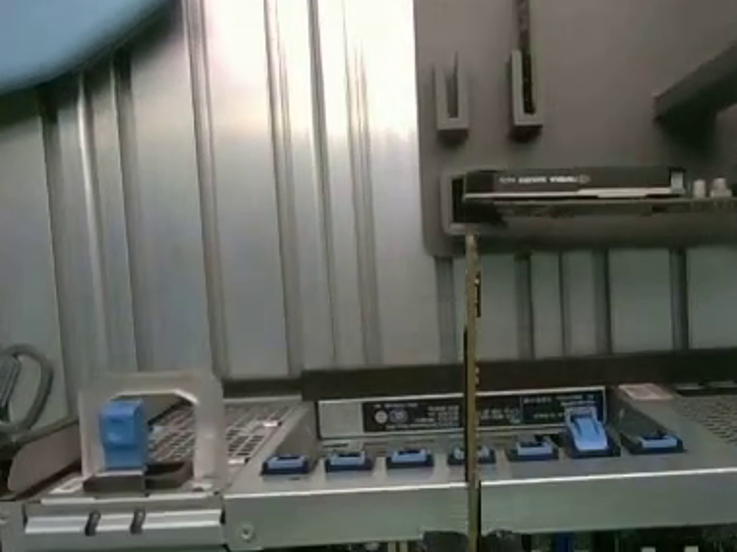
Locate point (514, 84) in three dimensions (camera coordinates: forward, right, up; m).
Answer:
(0.366, 0.070, 0.092)

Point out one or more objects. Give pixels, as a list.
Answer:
- ram [474,380]

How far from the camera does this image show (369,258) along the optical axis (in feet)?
1.276

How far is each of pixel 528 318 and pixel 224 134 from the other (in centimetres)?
18.0

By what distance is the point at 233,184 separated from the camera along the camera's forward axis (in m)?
0.394

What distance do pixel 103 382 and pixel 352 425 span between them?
144 mm

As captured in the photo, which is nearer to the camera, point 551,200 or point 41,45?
point 551,200

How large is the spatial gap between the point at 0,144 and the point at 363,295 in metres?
0.202

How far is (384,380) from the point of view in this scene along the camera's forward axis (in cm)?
37.7

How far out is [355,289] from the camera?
39.0 cm

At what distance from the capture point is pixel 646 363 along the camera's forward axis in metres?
0.370

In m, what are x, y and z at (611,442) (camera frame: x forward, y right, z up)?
(0.247, 0.081, -0.055)

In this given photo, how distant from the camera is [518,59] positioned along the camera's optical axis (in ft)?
1.201

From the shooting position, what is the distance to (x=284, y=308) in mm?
393

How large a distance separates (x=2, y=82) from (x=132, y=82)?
6.0cm

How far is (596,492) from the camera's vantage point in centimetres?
21.9

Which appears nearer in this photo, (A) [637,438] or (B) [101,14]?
(A) [637,438]

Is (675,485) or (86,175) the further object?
(86,175)
